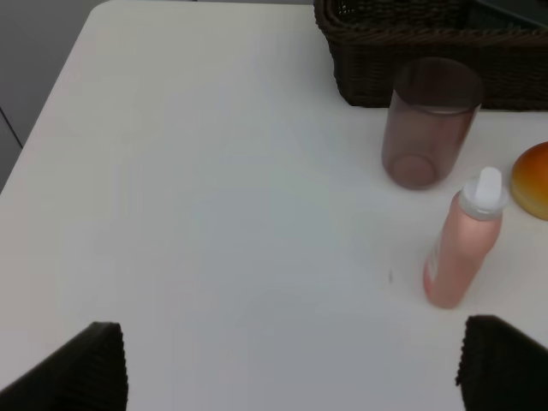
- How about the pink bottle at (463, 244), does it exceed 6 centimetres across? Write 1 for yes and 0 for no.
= 0
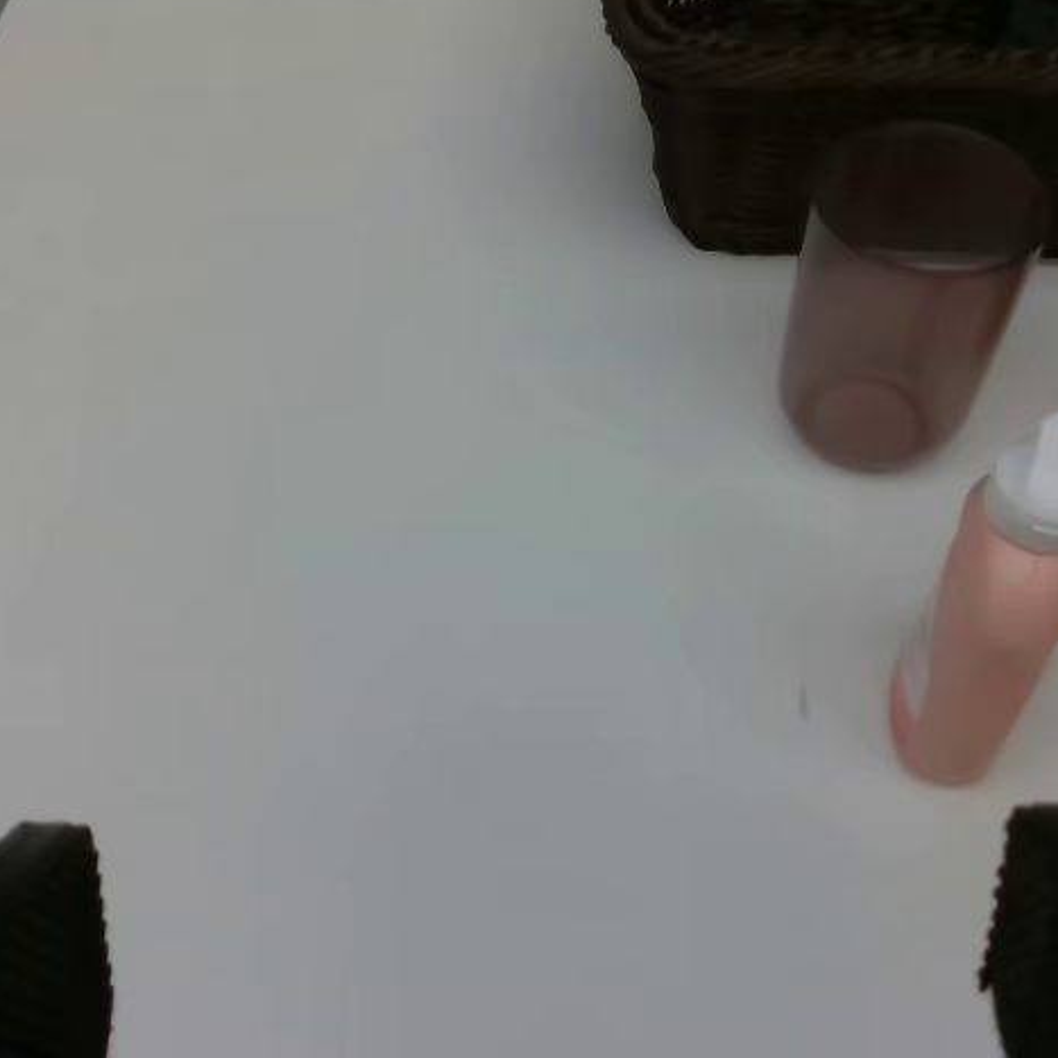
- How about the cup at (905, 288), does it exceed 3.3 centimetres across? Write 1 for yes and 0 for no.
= 1
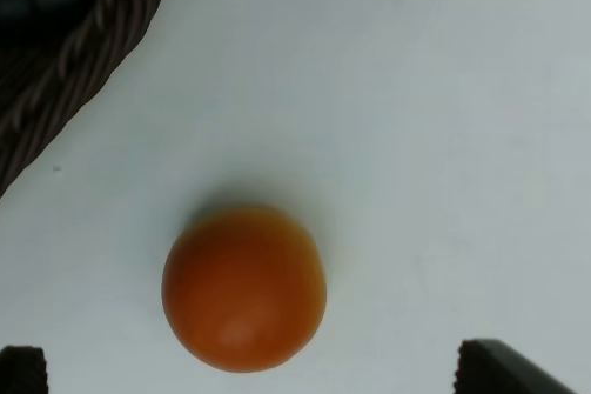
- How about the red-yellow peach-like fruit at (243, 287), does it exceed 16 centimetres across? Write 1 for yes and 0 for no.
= 0
